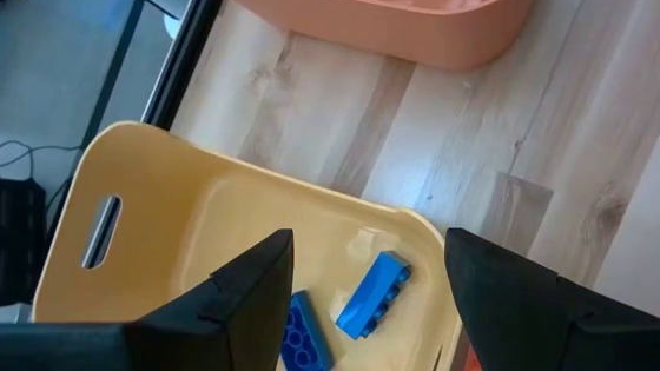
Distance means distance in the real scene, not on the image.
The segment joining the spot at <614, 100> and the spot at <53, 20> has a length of 249.5 cm.
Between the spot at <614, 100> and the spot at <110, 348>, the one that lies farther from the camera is the spot at <614, 100>.
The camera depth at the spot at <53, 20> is 196.7 cm.
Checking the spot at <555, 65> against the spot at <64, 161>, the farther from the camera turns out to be the spot at <64, 161>.
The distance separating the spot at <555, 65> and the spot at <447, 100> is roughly 8.0 cm.
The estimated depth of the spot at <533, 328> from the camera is 6.7 cm.
